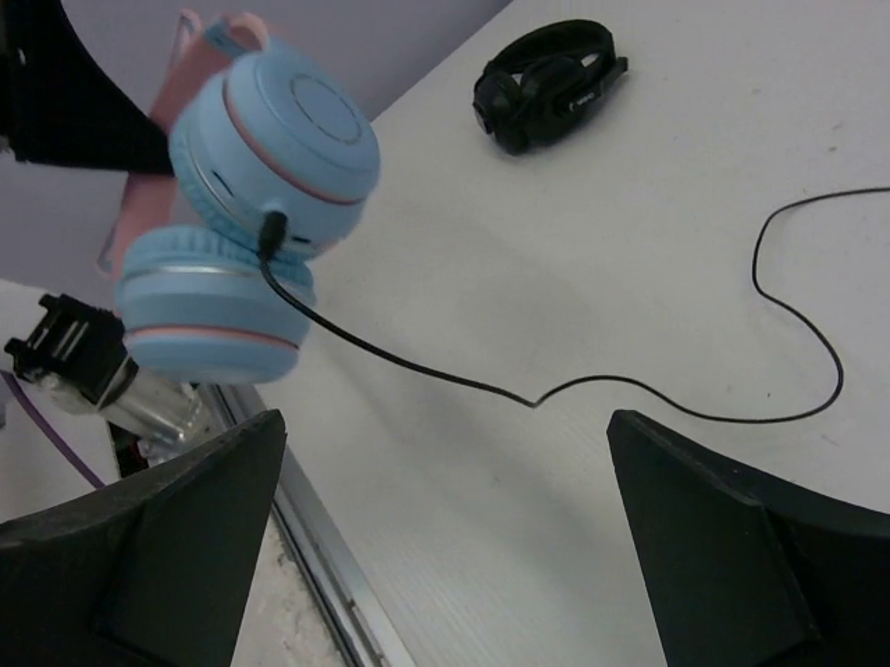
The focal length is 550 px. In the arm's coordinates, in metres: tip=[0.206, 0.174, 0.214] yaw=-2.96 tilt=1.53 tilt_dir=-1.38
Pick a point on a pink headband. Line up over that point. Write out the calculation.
Pink headband: at (205, 54)
Spot straight below the gripper: (611, 608)
Error right in the image ≈ -0.116 m
Error up in the image ≈ 0.228 m
Image right, in the arm's axes = (cos(yaw), sin(yaw)) = (cos(-2.96), sin(-2.96)) = (-0.984, -0.181)
Image up, in the arm's axes = (-sin(yaw), cos(yaw)) = (0.181, -0.984)
Move = error right · image right + error up · image up = -0.116 · (-0.984, -0.181) + 0.228 · (0.181, -0.984) = (0.155, -0.203) m
New position = tip + move = (0.206, 0.174) + (0.155, -0.203) = (0.361, -0.029) m
Distance to move = √(0.155² + (-0.203)²) = 0.255 m
Lined up to begin with (within 0.02 m)? 0.255 ≥ 0.02, so no
